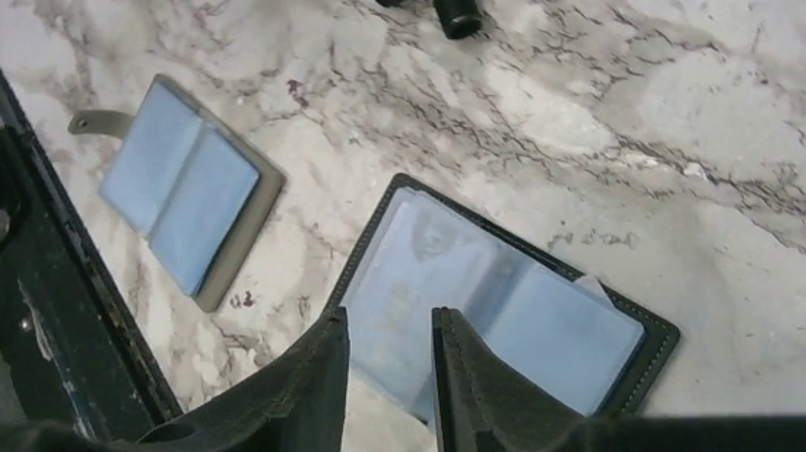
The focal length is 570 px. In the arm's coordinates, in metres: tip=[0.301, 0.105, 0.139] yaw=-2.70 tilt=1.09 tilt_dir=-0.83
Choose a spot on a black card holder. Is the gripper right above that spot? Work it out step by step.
Black card holder: at (662, 337)
Where the gripper would land: (539, 323)
Gap right in the image ≈ 0.049 m
Gap up in the image ≈ -0.007 m
Image right, in the arm's axes = (cos(yaw), sin(yaw)) = (cos(-2.70), sin(-2.70)) = (-0.904, -0.427)
Image up, in the arm's axes = (-sin(yaw), cos(yaw)) = (0.427, -0.904)
Move = gap right × image right + gap up × image up = 0.049 × (-0.904, -0.427) + (-0.007) × (0.427, -0.904) = (-0.047, -0.015) m
Target = tip + move = (0.301, 0.105) + (-0.047, -0.015) = (0.254, 0.090) m
Distance to move = √((-0.047)² + (-0.015)²) = 0.049 m
Lined up (within 0.02 m)? 0.049 ≥ 0.02, so no
